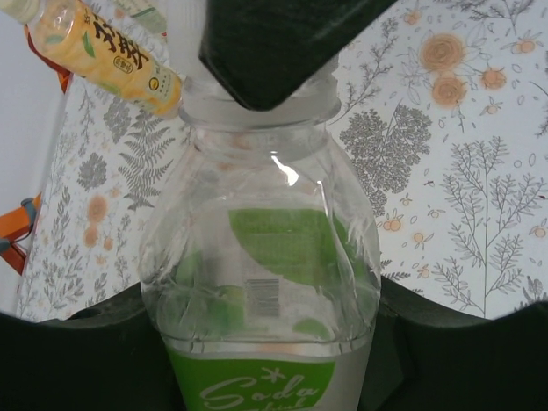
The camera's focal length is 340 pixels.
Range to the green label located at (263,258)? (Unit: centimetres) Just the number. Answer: 7.4
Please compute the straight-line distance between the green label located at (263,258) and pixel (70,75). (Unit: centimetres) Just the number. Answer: 67.4
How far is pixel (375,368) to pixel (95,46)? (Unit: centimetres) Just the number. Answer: 37.3
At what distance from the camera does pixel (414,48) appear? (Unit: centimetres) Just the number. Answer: 35.6
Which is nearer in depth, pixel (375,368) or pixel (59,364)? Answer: pixel (59,364)
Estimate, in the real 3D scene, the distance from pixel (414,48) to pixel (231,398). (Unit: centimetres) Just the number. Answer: 38.0
